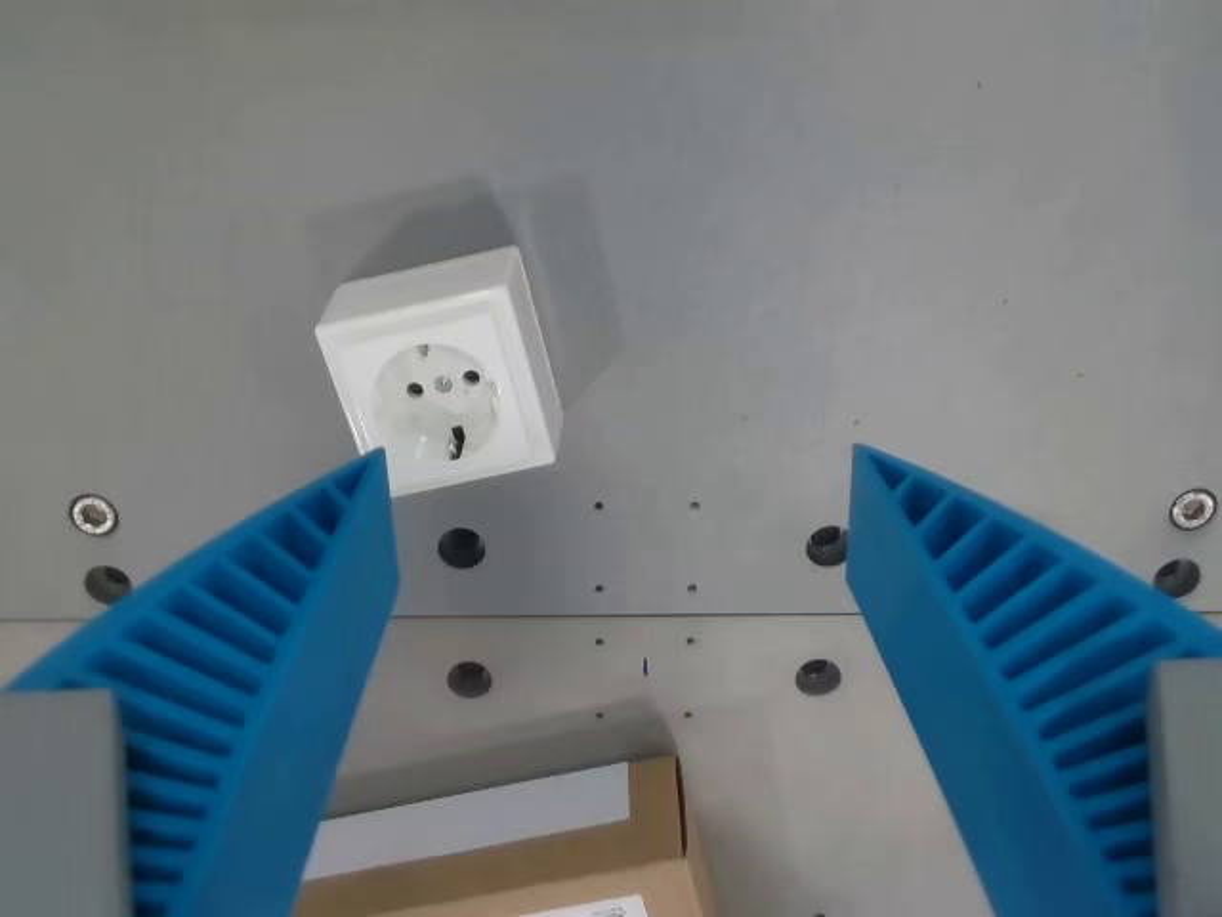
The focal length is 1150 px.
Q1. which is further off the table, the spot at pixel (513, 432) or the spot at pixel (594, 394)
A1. The spot at pixel (513, 432) is higher.

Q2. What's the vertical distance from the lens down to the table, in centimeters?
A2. It's 38.2 cm up.

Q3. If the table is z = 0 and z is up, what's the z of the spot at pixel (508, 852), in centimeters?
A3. Its height is 4.5 cm.

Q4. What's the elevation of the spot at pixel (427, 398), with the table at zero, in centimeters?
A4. It's 3.1 cm up.

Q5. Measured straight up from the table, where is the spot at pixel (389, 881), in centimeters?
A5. It's 4.8 cm up.

